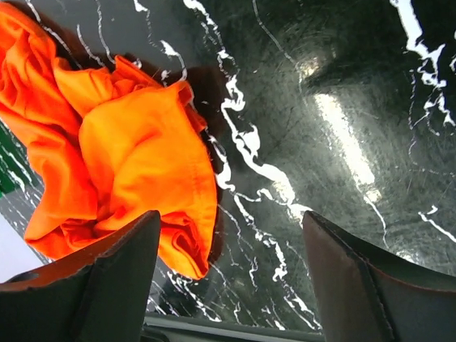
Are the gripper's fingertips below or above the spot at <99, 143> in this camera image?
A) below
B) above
A) below
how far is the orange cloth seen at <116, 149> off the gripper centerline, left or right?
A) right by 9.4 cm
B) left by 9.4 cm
B) left by 9.4 cm
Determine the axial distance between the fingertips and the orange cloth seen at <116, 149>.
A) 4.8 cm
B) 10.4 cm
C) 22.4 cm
B) 10.4 cm
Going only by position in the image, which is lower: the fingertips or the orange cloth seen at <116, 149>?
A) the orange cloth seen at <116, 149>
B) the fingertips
B) the fingertips
